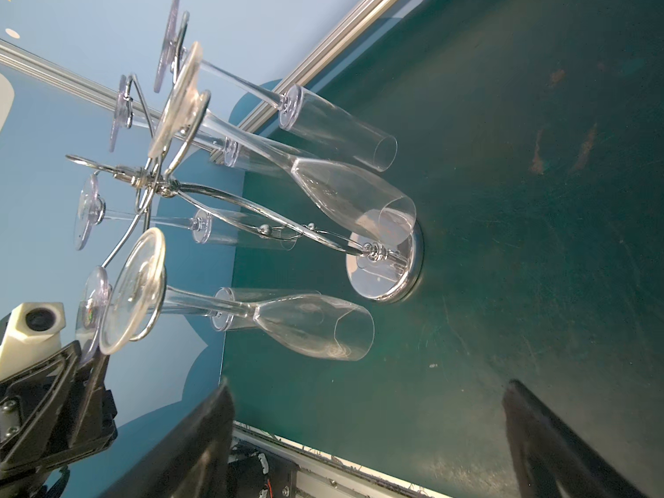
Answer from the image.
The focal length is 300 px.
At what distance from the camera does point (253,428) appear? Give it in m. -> The depth of point (253,428) is 0.659 metres.
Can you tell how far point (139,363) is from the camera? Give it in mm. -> Relative to the camera, point (139,363) sits at a depth of 780 millimetres.
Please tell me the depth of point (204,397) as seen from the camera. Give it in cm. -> The distance between the lens and point (204,397) is 85.4 centimetres.
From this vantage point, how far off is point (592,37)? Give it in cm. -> Measured from the camera, point (592,37) is 28.8 centimetres away.
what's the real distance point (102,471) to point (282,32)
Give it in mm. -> The distance of point (102,471) from point (282,32) is about 947 millimetres.
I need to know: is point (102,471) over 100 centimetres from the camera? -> no
